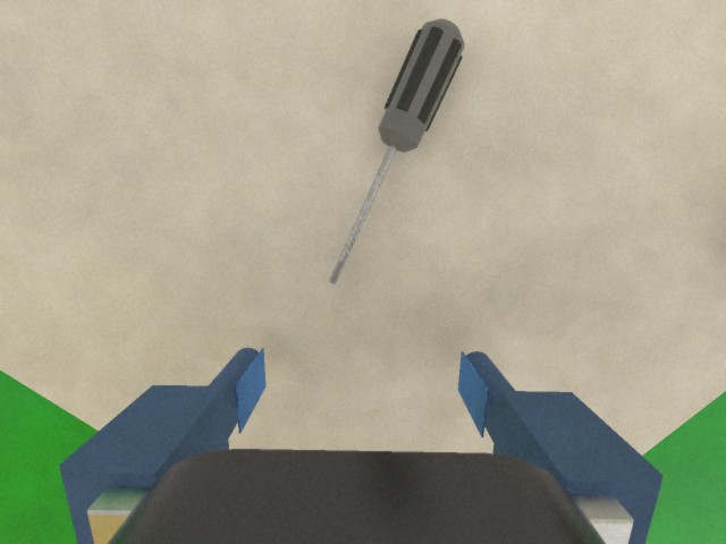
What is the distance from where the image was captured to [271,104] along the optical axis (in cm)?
11.8

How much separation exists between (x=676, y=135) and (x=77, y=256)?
0.253 m

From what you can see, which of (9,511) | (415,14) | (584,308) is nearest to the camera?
(415,14)

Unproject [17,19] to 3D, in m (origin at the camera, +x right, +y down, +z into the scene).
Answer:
(-0.126, -0.092, 0.111)

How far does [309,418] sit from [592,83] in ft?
0.618

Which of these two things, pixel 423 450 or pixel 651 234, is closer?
pixel 651 234

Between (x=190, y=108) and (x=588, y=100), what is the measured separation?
0.154 metres

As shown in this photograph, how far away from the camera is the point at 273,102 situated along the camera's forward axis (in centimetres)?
11.8

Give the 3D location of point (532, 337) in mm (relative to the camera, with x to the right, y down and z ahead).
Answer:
(79, 30, 142)

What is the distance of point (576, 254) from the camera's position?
13.3 centimetres

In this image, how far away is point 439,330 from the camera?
0.141 meters

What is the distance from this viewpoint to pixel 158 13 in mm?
111

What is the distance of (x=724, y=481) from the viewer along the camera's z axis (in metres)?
0.163

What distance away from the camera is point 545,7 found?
0.365 ft

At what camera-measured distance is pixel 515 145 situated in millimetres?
122

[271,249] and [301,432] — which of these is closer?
[271,249]

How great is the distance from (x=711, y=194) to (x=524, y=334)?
95mm

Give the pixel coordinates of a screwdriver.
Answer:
(412, 104)
